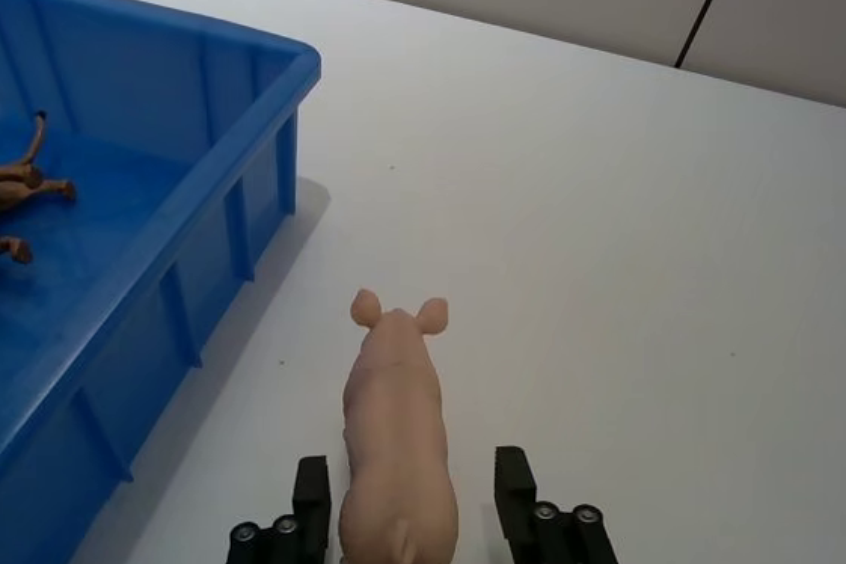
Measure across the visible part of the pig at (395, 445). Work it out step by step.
Actual size: about 2.8 cm
Opposite edges: (345, 444), (446, 447)
Size in pixels = sqrt((446 - 345)^2 + (447 - 444)^2) = 101 px
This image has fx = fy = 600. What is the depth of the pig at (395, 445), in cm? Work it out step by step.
Distance = focal length * actual size / size in pixels = 600 * 2.8 / 101 = 16.6 cm
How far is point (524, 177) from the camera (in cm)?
32.7
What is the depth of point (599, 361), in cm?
24.7
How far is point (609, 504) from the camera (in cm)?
20.4
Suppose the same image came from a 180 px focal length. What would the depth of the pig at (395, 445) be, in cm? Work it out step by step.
Distance = focal length * actual size / size in pixels = 180 * 2.8 / 101 = 5.0 cm
